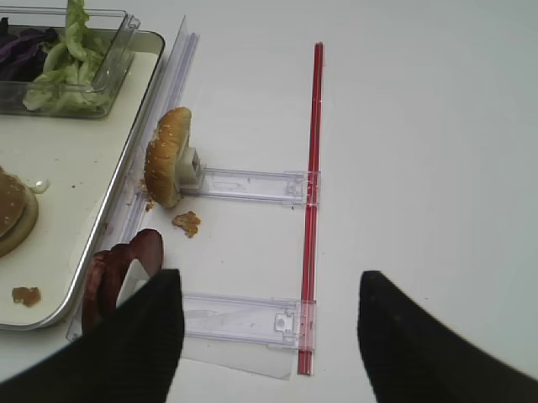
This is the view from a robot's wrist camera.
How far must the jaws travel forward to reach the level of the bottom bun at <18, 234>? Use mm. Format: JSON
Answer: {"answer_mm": 222}
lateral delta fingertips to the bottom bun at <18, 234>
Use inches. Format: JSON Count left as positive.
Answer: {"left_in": 8.6}
